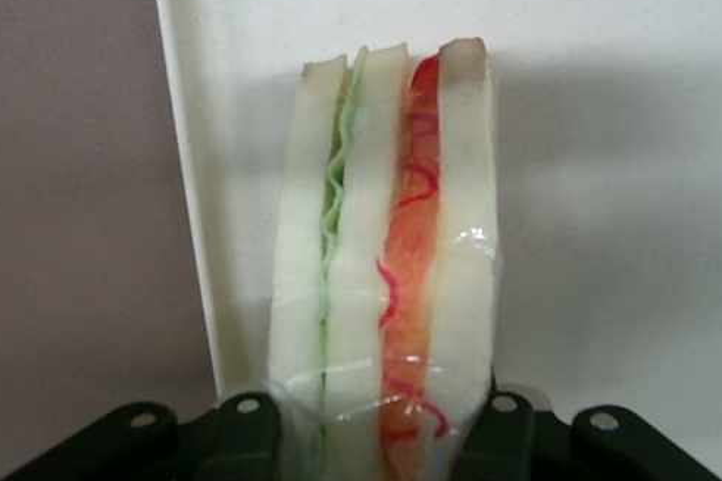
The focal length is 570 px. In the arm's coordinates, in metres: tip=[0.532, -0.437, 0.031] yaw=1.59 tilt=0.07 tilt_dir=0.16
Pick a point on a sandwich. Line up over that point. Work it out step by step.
Sandwich: at (384, 284)
Going straight down, the gripper lands at: (398, 356)
Offset right in the picture: about 0.000 m
Offset up in the picture: about 0.040 m
Picture right, in the arm's axes = (cos(yaw), sin(yaw)) = (cos(1.59), sin(1.59)) = (-0.019, 1.000)
Picture up, in the arm's axes = (-sin(yaw), cos(yaw)) = (-1.000, -0.019)
Move = offset right * picture right + offset up * picture up = 0.000 * (-0.019, 1.000) + 0.040 * (-1.000, -0.019) = (-0.040, -0.001) m
New position = tip + move = (0.532, -0.437) + (-0.040, -0.001) = (0.492, -0.438) m
Length of the move = sqrt((-0.040)^2 + (-0.001)^2) = 0.040 m
Lined up before the move (within 0.02 m)? 0.040 >= 0.02, so no
